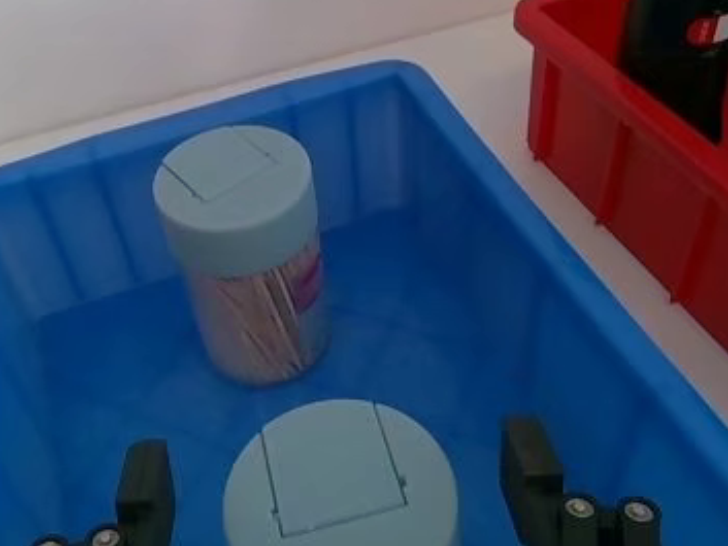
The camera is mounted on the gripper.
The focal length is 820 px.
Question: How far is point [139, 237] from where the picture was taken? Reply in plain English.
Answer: I'd estimate 299 mm.

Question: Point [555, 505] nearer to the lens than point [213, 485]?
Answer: Yep.

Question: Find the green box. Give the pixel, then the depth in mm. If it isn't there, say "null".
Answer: null

